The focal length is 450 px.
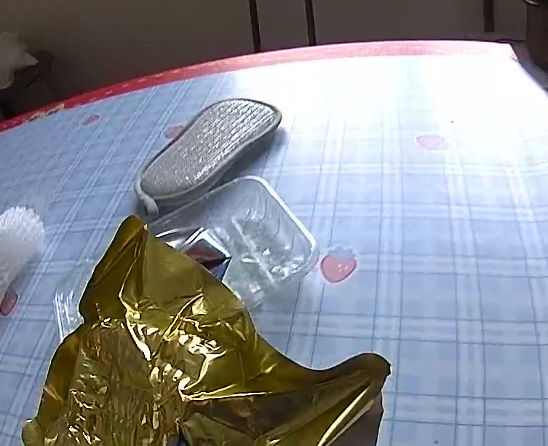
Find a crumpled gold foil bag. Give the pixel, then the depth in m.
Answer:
[185,385], 0.116 m

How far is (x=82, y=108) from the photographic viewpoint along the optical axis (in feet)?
2.070

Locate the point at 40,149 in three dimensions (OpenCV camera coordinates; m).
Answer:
(-0.325, -0.121, 0.575)

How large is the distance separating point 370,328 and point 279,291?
0.067 m

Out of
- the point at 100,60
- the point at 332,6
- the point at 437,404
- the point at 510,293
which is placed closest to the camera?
the point at 437,404

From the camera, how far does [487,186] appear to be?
32.3 cm

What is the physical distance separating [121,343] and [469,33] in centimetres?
148.5

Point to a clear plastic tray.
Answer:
(265, 238)

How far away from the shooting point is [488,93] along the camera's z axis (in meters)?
0.418

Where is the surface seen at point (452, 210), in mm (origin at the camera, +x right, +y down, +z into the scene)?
(131, -14, 315)

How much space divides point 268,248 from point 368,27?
120.4cm

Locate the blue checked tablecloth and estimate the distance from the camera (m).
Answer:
(498, 283), 0.262 m

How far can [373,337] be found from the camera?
0.840 feet

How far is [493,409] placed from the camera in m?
0.207

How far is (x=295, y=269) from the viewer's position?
0.306 metres

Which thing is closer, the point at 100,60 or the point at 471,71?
the point at 471,71

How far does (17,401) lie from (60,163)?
328 mm

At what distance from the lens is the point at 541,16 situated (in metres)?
0.911

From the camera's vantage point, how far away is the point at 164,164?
409 millimetres

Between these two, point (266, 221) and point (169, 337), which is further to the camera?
point (266, 221)
